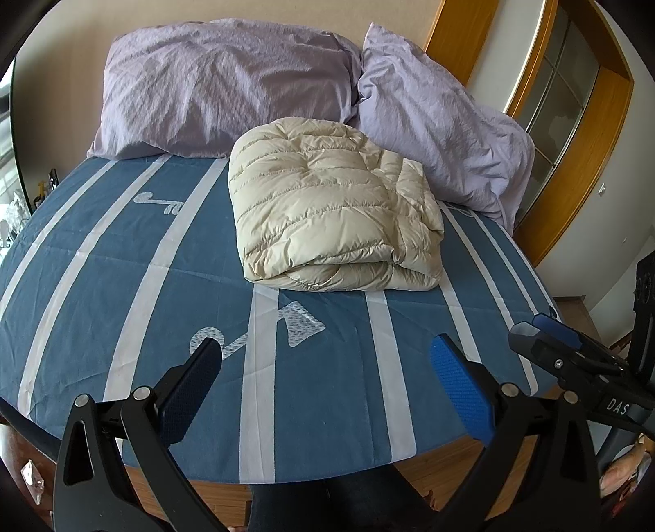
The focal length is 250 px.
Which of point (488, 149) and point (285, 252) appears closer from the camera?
point (285, 252)

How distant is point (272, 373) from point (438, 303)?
0.243 meters

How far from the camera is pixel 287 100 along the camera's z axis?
0.410m

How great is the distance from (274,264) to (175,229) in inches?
6.55

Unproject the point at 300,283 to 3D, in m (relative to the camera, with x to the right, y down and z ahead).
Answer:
(-0.029, 0.020, 0.278)

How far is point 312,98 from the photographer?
17.05 inches

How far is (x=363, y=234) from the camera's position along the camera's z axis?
265 mm

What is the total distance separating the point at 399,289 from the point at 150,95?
56.7cm

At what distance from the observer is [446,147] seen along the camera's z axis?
1.635 ft

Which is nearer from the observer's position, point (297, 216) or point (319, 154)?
point (297, 216)

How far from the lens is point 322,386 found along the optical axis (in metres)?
0.223

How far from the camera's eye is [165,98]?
328 mm

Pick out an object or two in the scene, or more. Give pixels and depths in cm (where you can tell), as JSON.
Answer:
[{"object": "wooden-framed glass door", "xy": [573, 90]}, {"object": "crumpled dark lilac pillow", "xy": [221, 86], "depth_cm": 35.3}, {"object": "paler lilac pillow", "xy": [442, 135], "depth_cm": 47.4}]

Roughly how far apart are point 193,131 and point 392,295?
0.458 m

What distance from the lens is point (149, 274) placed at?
0.248 metres

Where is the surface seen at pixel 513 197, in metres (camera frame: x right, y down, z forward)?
(0.607, -0.224, 0.636)

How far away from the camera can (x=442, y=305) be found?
33.1 centimetres

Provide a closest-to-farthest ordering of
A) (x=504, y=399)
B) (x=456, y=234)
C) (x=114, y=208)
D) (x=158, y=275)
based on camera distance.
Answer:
(x=504, y=399)
(x=158, y=275)
(x=114, y=208)
(x=456, y=234)
